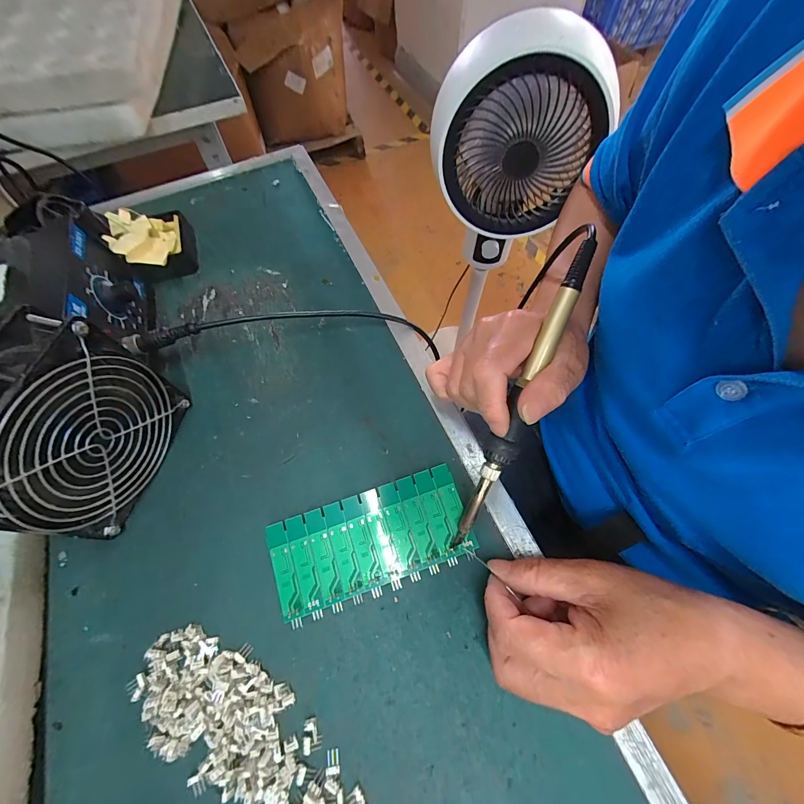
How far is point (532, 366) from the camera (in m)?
0.217
